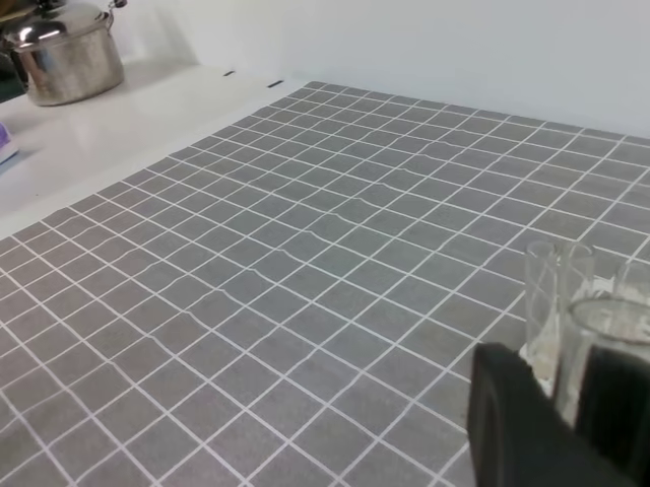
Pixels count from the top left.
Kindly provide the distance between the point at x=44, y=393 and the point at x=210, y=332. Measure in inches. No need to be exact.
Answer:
5 inches
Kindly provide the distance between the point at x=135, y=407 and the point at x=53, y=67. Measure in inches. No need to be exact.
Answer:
34 inches
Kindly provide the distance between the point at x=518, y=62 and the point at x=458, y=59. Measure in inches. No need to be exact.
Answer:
3 inches
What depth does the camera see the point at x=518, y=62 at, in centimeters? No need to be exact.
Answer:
74 centimeters
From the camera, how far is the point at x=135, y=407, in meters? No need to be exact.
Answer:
0.46 meters
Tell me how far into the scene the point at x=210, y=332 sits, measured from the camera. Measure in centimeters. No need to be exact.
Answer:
52 centimeters
